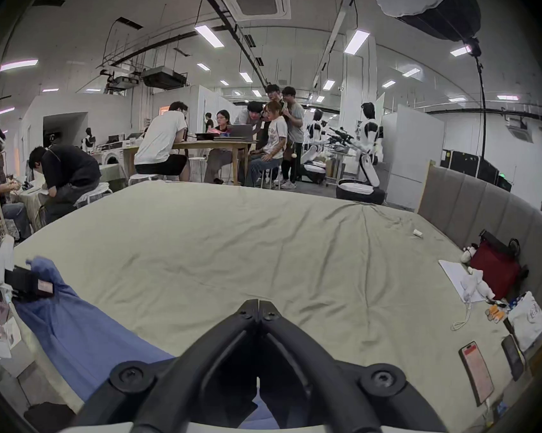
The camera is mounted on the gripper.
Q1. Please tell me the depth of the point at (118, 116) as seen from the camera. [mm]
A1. Approximately 4601 mm.

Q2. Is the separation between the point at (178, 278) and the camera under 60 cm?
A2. Yep.

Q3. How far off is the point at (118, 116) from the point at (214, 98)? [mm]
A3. Somewhere around 4002 mm.

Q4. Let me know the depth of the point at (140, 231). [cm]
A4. Estimated at 50.4 cm.

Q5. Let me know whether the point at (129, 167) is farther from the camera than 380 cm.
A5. Nope.

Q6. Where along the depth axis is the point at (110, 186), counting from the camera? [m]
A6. Estimated at 1.469 m.

